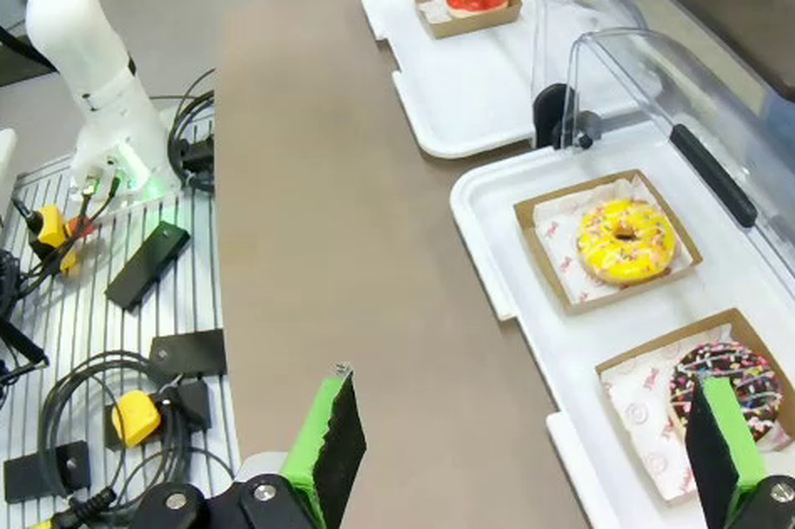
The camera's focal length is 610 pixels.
The yellow donut is roughly 0.090 m across.
The depth of the yellow donut is 0.585 m.
